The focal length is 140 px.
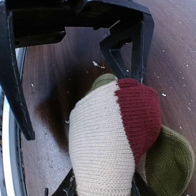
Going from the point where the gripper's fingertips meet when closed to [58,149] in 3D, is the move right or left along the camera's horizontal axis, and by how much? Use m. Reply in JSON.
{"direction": "left", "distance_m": 0.038}

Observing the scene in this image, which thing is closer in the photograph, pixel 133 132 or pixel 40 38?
pixel 133 132

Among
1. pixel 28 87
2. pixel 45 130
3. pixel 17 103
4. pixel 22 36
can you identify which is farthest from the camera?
pixel 28 87

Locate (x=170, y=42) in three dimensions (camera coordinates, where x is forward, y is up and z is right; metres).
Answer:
(0.181, 0.085, 0.111)

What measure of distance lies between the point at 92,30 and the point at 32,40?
0.12 m

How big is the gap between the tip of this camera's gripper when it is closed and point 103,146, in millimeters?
43

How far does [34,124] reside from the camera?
0.13m

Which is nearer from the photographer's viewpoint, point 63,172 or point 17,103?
point 17,103

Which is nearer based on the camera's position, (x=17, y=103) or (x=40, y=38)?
(x=17, y=103)

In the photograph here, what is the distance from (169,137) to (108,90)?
0.06 m

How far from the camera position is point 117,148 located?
0.06m

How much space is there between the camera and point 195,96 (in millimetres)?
135

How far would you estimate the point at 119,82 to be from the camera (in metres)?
0.08

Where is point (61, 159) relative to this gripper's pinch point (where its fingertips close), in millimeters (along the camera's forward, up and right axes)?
(17, 1, -36)

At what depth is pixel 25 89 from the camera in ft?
0.48

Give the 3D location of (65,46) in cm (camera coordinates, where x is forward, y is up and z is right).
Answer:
(17.8, 7.1, -4.4)

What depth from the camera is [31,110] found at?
133mm

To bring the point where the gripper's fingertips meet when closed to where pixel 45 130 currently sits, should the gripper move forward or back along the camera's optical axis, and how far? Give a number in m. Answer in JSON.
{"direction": "forward", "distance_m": 0.030}

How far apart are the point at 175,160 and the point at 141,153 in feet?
0.12

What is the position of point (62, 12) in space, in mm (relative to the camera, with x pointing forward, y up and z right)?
(87, 63, -27)

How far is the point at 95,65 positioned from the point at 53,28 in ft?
0.22

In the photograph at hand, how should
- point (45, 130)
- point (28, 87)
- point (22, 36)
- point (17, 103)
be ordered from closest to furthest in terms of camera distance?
point (17, 103) < point (22, 36) < point (45, 130) < point (28, 87)

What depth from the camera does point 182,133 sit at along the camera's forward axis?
4.57 inches

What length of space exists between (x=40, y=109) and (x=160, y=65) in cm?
14.9

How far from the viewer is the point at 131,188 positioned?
65mm

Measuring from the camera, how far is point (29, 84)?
0.15m

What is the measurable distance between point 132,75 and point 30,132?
0.302 feet
